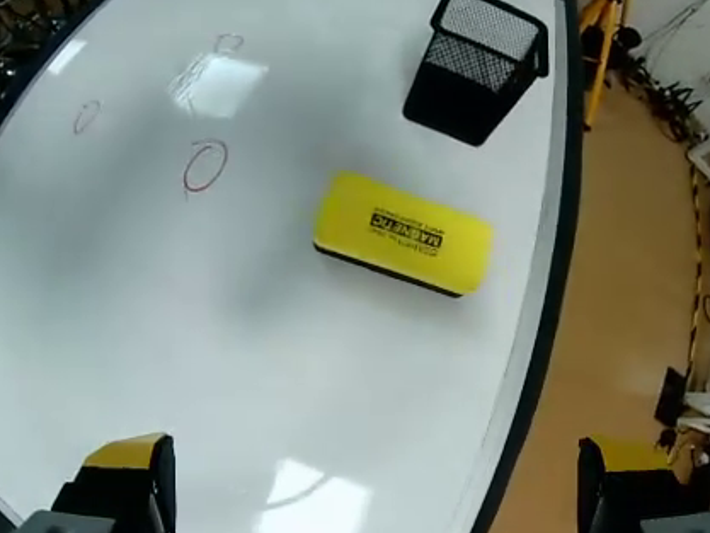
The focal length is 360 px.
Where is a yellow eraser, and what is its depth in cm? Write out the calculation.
Pixel: (377, 227)
Edges: (322, 207), (487, 262)
Span in pixels = sqrt((487 - 322)^2 + (262 - 207)^2) = 174 px
Actual span: about 10.8 cm
Distance = focal length * actual span / span in pixels = 360 * 10.8 / 174 = 22.3 cm
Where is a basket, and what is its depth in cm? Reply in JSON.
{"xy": [487, 53], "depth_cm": 17.6}
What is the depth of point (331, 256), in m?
0.232
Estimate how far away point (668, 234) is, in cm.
132.8
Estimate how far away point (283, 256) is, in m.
0.229
